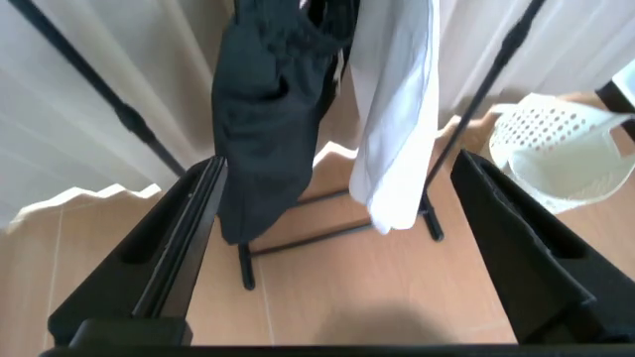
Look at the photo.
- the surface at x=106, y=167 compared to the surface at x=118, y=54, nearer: The surface at x=118, y=54.
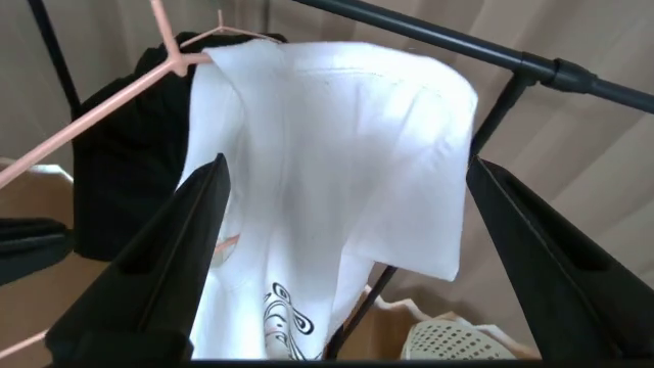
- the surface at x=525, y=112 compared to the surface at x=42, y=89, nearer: The surface at x=525, y=112.
